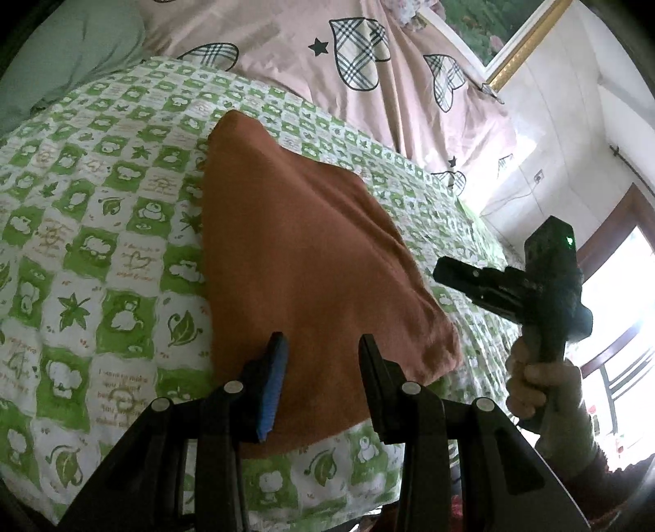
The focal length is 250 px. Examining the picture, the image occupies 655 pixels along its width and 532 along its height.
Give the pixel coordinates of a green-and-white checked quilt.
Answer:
(102,253)

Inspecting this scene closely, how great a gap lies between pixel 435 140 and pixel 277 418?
0.809 m

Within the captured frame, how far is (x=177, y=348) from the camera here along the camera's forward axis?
0.423 ft

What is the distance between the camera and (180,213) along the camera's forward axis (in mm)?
190

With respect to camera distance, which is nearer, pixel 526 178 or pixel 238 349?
pixel 238 349

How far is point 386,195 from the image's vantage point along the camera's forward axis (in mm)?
481

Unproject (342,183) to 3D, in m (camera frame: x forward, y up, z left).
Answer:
(0.303, 0.116, -0.026)

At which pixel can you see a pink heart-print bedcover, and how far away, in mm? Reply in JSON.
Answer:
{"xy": [319, 78], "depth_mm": 447}

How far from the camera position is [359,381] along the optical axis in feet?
0.518

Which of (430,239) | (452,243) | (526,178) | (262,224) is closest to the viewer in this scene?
(262,224)

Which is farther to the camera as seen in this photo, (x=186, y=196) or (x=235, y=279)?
(x=186, y=196)

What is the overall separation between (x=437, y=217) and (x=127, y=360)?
2.000ft

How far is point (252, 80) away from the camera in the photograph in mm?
411

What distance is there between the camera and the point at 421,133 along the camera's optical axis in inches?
24.42

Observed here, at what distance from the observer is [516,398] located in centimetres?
18.2

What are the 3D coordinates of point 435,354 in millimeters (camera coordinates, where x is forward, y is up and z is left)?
(224, -78, -112)

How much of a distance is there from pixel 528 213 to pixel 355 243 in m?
1.791

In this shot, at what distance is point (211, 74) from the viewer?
13.75 inches

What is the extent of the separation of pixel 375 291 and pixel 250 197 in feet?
0.423

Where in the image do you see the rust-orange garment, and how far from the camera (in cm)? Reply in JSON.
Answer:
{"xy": [303, 262], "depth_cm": 18.1}
